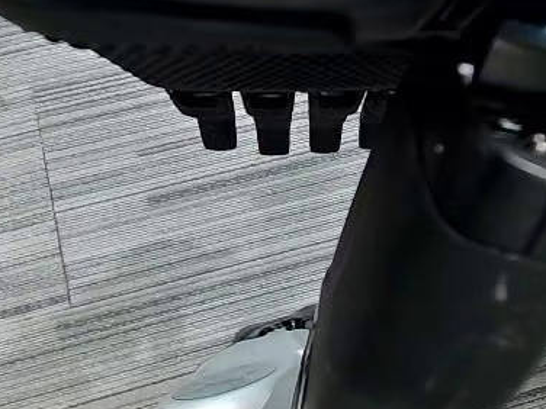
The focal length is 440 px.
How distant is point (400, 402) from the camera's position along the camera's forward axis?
0.206 feet

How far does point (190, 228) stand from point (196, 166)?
8.9 centimetres

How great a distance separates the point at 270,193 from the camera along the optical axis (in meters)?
0.616

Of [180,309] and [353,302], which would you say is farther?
[180,309]

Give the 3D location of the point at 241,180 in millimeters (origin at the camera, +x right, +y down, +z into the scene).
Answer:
(-41, -33, 622)

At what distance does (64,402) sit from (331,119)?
57.8cm

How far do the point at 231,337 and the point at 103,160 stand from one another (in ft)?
0.993

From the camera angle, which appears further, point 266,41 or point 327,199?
point 327,199

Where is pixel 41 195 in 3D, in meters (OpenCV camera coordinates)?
(-0.312, -0.012, 0.630)

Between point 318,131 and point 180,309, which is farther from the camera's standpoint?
point 180,309

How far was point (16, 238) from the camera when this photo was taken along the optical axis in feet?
2.024

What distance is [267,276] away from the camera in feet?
1.932

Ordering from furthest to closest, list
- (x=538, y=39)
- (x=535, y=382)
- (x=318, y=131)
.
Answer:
(x=535, y=382), (x=318, y=131), (x=538, y=39)

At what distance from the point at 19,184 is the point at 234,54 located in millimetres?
657

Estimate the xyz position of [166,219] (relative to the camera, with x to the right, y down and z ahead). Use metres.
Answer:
(-0.143, 0.022, 0.614)

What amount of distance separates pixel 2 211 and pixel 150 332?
26.3 centimetres

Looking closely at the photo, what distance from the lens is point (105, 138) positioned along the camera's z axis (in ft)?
2.117

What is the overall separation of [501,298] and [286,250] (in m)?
0.549

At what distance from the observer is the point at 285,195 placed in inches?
24.20

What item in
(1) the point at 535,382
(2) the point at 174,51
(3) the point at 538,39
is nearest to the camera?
(3) the point at 538,39

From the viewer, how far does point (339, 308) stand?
0.065 meters

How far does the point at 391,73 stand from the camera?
0.071 metres

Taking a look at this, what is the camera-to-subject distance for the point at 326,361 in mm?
70
